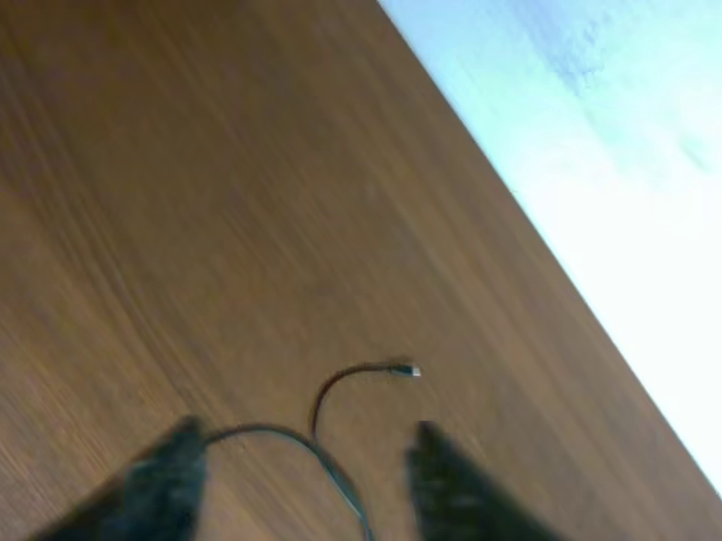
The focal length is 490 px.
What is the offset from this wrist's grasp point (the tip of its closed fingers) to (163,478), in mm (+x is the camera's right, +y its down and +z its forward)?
(-18, -5, -29)

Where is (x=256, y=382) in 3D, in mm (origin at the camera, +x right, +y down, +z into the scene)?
(-84, 90, 384)

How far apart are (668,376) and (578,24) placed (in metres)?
0.395

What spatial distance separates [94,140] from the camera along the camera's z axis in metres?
0.367

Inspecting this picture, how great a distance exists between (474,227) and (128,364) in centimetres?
36.8

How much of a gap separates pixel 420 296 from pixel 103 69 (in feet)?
1.129

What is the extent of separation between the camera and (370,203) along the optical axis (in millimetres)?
479

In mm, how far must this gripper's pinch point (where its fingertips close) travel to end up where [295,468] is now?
316

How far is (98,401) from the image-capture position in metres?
0.327

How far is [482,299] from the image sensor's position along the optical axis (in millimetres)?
517

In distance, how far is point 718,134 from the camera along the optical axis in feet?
1.371

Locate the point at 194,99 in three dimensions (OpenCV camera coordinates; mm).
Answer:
(-146, -150, 416)

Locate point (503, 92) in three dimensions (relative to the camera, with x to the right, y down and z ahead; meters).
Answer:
(0.146, -0.184, 0.518)

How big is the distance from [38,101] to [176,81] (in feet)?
0.364

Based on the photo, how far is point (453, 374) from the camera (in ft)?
1.567

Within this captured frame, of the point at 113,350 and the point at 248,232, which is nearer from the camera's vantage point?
the point at 113,350

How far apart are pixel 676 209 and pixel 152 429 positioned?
48.9cm

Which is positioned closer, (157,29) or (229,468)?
(229,468)

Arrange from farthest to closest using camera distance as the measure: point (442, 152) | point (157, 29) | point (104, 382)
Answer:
1. point (442, 152)
2. point (157, 29)
3. point (104, 382)

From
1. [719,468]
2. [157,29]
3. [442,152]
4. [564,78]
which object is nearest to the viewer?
[157,29]

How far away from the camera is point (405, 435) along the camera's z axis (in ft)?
1.432

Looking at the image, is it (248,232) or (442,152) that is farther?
(442,152)

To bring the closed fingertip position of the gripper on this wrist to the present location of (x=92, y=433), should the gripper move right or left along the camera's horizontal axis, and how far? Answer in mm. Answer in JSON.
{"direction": "left", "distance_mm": 176}

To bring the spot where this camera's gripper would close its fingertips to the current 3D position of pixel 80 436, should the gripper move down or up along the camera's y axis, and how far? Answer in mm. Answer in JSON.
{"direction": "down", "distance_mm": 80}

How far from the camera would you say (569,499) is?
50.9 centimetres

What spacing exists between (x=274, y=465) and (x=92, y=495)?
0.130 meters

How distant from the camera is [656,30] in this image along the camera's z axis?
0.404 metres
